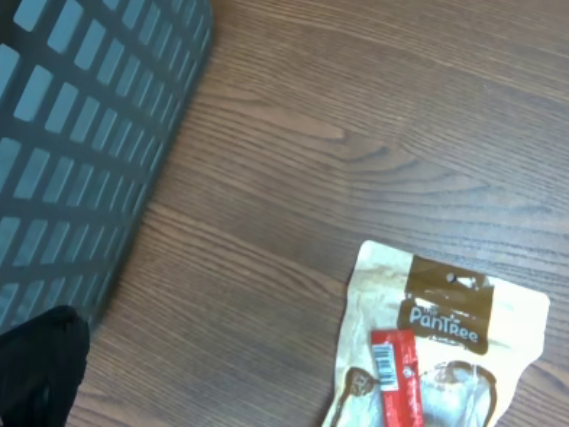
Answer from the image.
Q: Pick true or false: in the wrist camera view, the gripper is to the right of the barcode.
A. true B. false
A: B. false
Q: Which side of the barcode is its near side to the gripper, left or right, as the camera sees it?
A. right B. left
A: B. left
